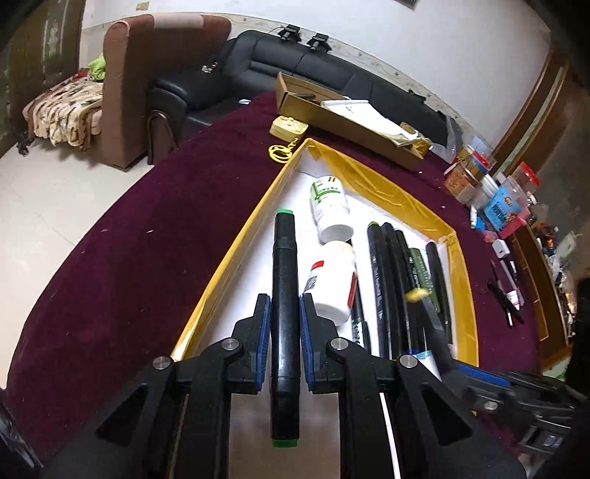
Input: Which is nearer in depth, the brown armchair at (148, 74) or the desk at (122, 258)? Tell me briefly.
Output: The desk, by the look of it.
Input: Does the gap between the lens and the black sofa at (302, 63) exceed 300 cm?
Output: No
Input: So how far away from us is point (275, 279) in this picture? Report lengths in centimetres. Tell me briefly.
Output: About 13.2 cm.
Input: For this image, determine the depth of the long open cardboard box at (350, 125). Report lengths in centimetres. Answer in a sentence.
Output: The long open cardboard box at (350, 125) sits about 32.8 cm away.
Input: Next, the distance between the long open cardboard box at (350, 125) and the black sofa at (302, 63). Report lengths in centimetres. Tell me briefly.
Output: Approximately 120.0 cm.
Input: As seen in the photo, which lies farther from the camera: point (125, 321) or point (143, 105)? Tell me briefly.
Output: Probably point (143, 105).
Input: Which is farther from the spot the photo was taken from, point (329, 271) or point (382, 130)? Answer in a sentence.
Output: Point (382, 130) lies farther out.
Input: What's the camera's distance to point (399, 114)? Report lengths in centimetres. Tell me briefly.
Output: Close to 119.0 cm.
